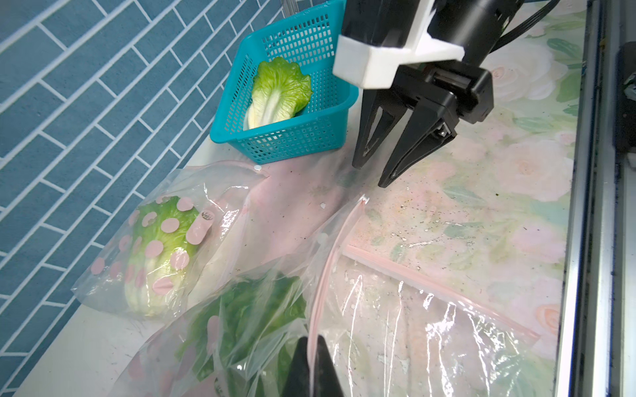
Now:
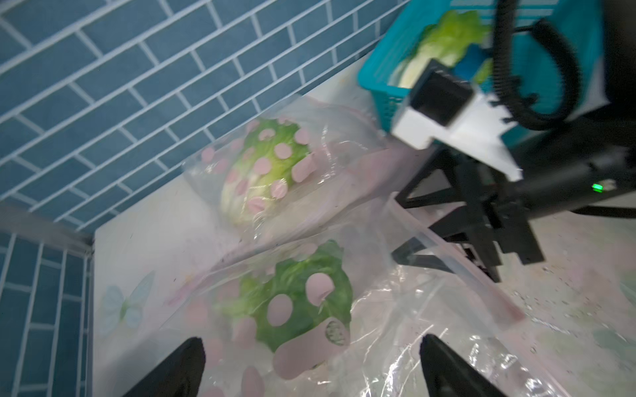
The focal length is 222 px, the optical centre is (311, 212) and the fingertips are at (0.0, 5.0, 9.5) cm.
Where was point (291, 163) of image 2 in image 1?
[183, 231]
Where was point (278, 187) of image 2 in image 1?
[177, 258]
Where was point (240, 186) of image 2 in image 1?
[138, 278]
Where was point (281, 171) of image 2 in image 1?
[177, 243]
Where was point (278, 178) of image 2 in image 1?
[175, 250]
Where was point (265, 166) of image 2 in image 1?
[158, 247]
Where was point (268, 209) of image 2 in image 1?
[178, 283]
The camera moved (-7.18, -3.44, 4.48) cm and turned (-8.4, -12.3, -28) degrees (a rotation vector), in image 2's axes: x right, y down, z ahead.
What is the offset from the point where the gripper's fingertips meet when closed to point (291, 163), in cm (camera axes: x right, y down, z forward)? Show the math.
Match in image 1: (183, 231)
Lens distortion: small
Without the rotation = (183, 231) rotated by (8.4, 12.3, 28) degrees = (250, 152)
Shift in x = 250 - 291 = -41 px
Pixels from centre = 250 - 311 = -61 px
Depth = (focal length * move right - pixels from centre * move ahead) / shift = (222 * (-7.18) - (-61) * 4.48) / (-41) = (-1593.96 - (-273.28)) / (-41) = -1320.68 / (-41) = 32.2 cm
Right of the camera ~ -2.9 cm
Down from the camera ~ -6.6 cm
Offset = (right, down, depth) - fingertips = (-2.9, -6.6, 32.2) - (0.0, 5.0, 9.5) = (-2.9, -11.6, 22.7) cm
Would closing now pinch that exact spot? no
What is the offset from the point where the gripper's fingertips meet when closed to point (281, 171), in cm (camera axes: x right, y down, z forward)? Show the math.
Match in image 1: (177, 243)
Lens distortion: small
Without the rotation = (177, 243) rotated by (8.4, 12.3, 28) degrees = (241, 160)
Shift in x = 241 - 281 = -40 px
Pixels from centre = 241 - 311 = -70 px
Depth = (focal length * move right - pixels from centre * move ahead) / shift = (222 * (-7.18) - (-70) * 4.48) / (-40) = (-1593.96 - (-313.6)) / (-40) = -1280.36 / (-40) = 32.0 cm
Right of the camera ~ -4.3 cm
Down from the camera ~ -5.4 cm
Offset = (right, down, depth) - fingertips = (-4.3, -5.4, 32.0) - (0.0, 5.0, 9.5) = (-4.3, -10.4, 22.5) cm
Would closing now pinch that exact spot? no
